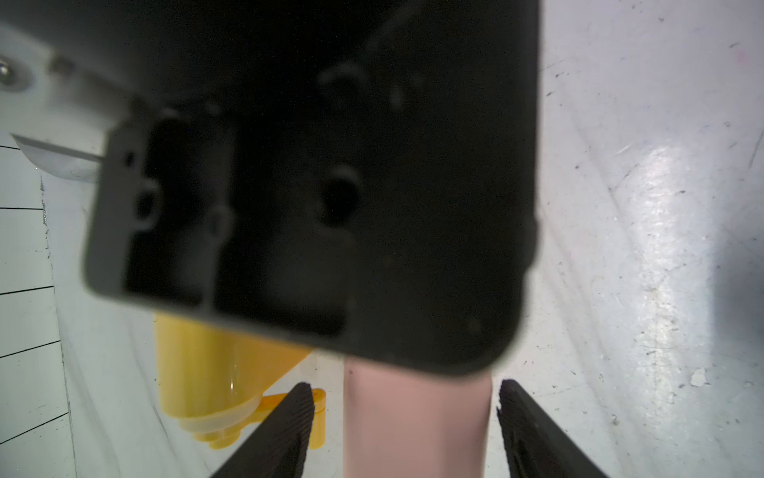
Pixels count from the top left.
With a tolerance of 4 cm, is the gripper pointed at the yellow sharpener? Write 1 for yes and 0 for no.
0
